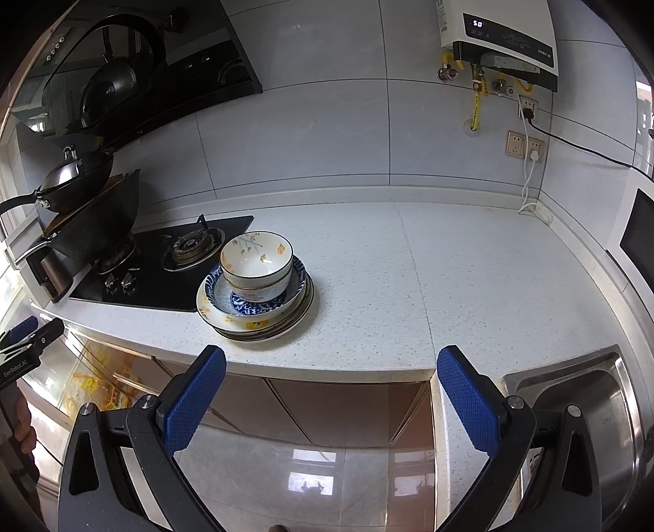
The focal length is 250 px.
how much further back is the counter at column 408, row 266 compared to the point at column 413, row 391
(Unit: mm) No need to be exact. Digits only. -> 117
Is there a small flowered bowl in view? True or false? -> true
the depth at the point at column 480, row 438? (Unit: mm) No need to be exact. Digits only. -> 62
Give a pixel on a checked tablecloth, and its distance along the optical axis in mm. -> not in this picture
